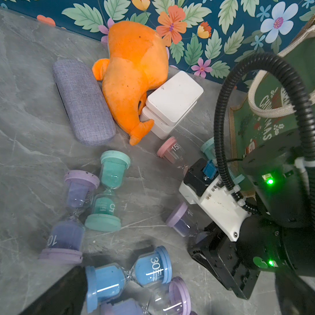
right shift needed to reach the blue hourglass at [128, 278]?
no

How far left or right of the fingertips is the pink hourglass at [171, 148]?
2.4 cm to the left

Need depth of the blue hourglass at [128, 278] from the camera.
about 24.0 cm

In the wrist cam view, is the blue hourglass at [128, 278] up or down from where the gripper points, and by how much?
13.8 cm down

